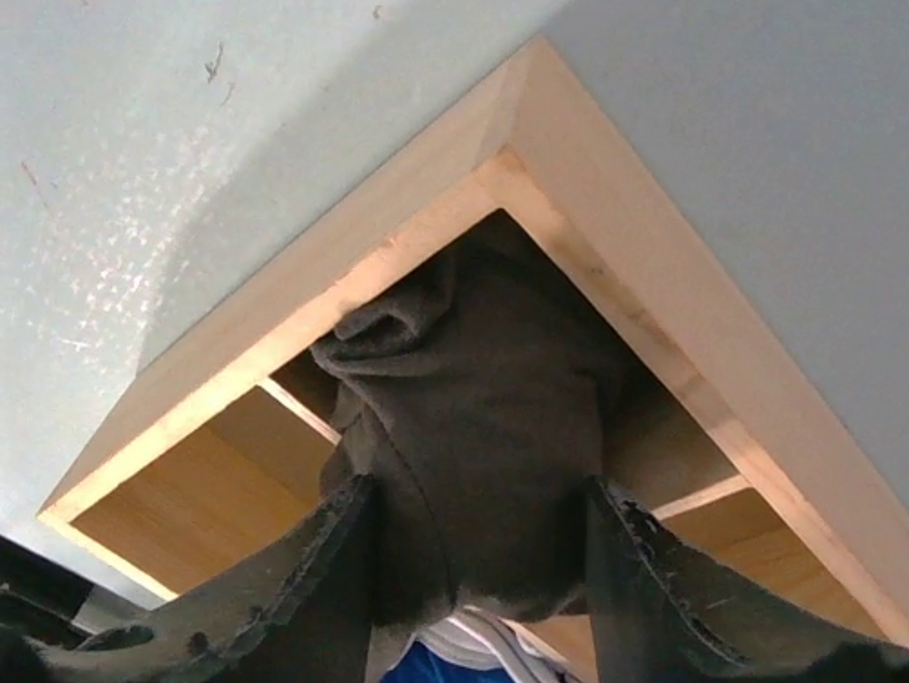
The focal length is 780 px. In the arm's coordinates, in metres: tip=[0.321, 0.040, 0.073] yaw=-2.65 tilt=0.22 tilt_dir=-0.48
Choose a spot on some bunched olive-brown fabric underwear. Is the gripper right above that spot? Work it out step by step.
Bunched olive-brown fabric underwear: at (478, 368)
Spot straight below the gripper: (482, 488)
Offset right in the picture ≈ 0.000 m
Offset up in the picture ≈ 0.025 m
Picture right, in the arm's axes = (cos(yaw), sin(yaw)) = (cos(-2.65), sin(-2.65)) = (-0.882, -0.472)
Picture up, in the arm's axes = (-sin(yaw), cos(yaw)) = (0.472, -0.882)
Move = offset right × picture right + offset up × picture up = 0.000 × (-0.882, -0.472) + 0.025 × (0.472, -0.882) = (0.012, -0.022) m
Target = tip + move = (0.321, 0.040) + (0.012, -0.022) = (0.333, 0.018) m
Length of the move = √(0.012² + (-0.022)²) = 0.025 m
Lined up (within 0.02 m)? 0.025 ≥ 0.02, so no
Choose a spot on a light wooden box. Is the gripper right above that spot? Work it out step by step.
Light wooden box: at (725, 415)
Spot straight below the gripper: (482, 488)
Offset right in the picture ≈ 0.043 m
Offset up in the picture ≈ 0.019 m
Picture right, in the arm's axes = (cos(yaw), sin(yaw)) = (cos(-2.65), sin(-2.65)) = (-0.882, -0.472)
Picture up, in the arm's axes = (-sin(yaw), cos(yaw)) = (0.472, -0.882)
Move = offset right × picture right + offset up × picture up = 0.043 × (-0.882, -0.472) + 0.019 × (0.472, -0.882) = (-0.029, -0.037) m
Target = tip + move = (0.321, 0.040) + (-0.029, -0.037) = (0.292, 0.003) m
Length of the move = √((-0.029)² + (-0.037)²) = 0.047 m
Lined up (within 0.02 m)? 0.047 ≥ 0.02, so no
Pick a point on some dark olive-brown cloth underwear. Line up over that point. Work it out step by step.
Dark olive-brown cloth underwear: at (478, 432)
Spot straight below the gripper: (482, 488)
Offset right in the picture ≈ 0.000 m
Offset up in the picture ≈ 0.017 m
Picture right, in the arm's axes = (cos(yaw), sin(yaw)) = (cos(-2.65), sin(-2.65)) = (-0.882, -0.472)
Picture up, in the arm's axes = (-sin(yaw), cos(yaw)) = (0.472, -0.882)
Move = offset right × picture right + offset up × picture up = 0.000 × (-0.882, -0.472) + 0.017 × (0.472, -0.882) = (0.008, -0.015) m
Target = tip + move = (0.321, 0.040) + (0.008, -0.015) = (0.329, 0.025) m
Length of the move = √(0.008² + (-0.015)²) = 0.017 m
Lined up before the move (within 0.02 m)? 0.017 < 0.02, so yes
